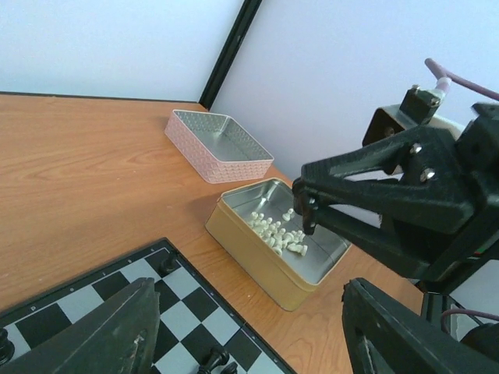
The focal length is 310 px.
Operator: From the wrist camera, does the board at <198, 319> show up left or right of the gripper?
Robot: left
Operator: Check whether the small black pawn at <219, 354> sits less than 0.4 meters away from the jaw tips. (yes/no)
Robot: yes
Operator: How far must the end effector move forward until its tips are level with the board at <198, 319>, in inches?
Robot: 6.1 inches
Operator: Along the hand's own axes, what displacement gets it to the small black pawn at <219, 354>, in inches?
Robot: left by 1.1 inches, down by 7.1 inches and forward by 4.5 inches
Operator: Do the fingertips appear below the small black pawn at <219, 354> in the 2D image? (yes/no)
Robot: no
